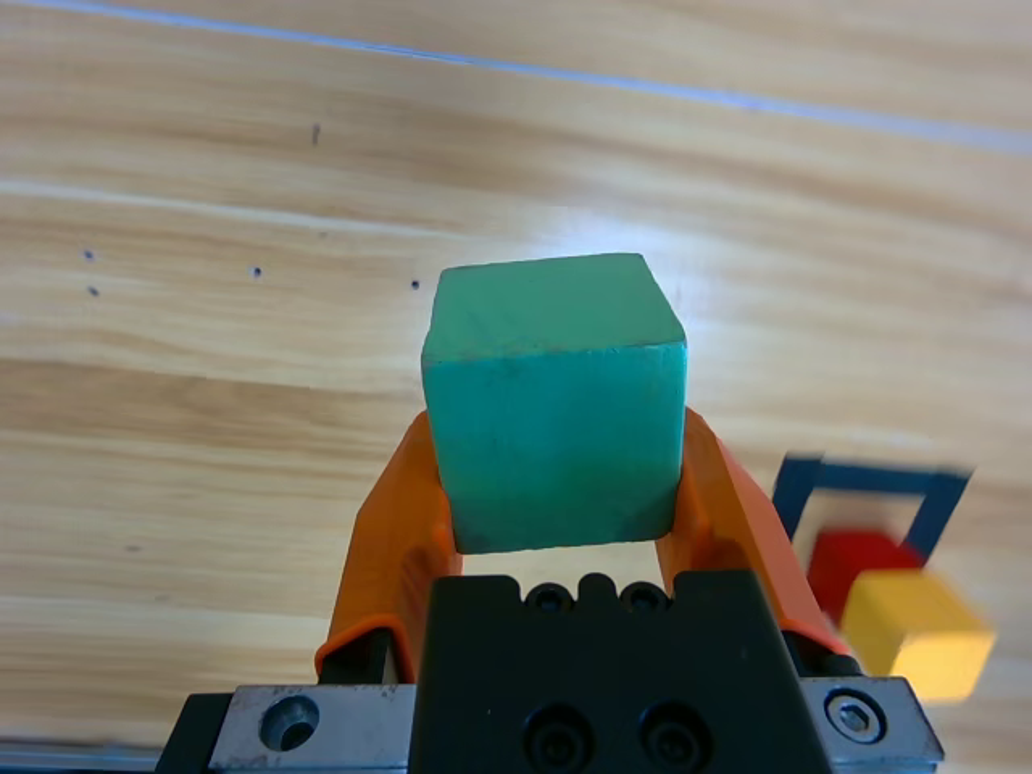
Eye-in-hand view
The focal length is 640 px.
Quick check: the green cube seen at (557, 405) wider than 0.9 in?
yes
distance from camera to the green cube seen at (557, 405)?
approx. 100 mm
